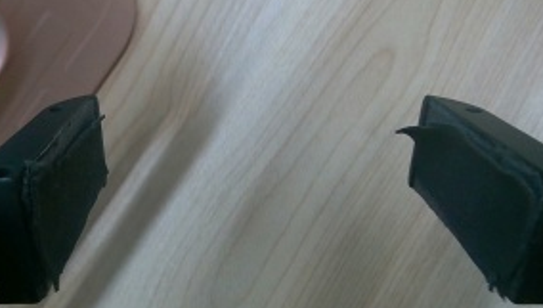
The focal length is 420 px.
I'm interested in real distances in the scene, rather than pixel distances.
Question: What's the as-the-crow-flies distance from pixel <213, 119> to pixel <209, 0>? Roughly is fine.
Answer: 0.05 m

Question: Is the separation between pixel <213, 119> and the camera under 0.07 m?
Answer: Nope

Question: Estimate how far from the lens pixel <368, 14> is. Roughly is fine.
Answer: 0.15 m

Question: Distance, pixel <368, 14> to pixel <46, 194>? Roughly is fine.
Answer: 0.12 m

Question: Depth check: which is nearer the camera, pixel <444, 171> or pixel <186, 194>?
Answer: Pixel <444, 171>

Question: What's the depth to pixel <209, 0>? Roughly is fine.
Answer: 0.16 m

